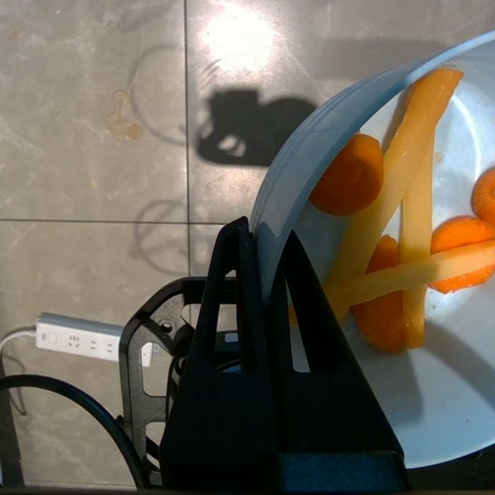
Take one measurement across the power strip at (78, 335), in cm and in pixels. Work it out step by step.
Real span ~ 6.3 cm
Opposite edges: (75, 353), (81, 319)
Apparent span = sqrt((81 - 75)**2 + (353 - 319)**2) = 35 px
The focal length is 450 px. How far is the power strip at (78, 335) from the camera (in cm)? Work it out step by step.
Distance = focal length * real span / apparent span = 450 * 6.3 / 35 = 81.0 cm
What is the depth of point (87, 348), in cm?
81.1
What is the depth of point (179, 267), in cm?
77.4
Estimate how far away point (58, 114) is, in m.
0.69
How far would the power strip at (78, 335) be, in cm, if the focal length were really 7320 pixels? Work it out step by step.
Distance = focal length * real span / apparent span = 7320 * 6.3 / 35 = 1317.6 cm
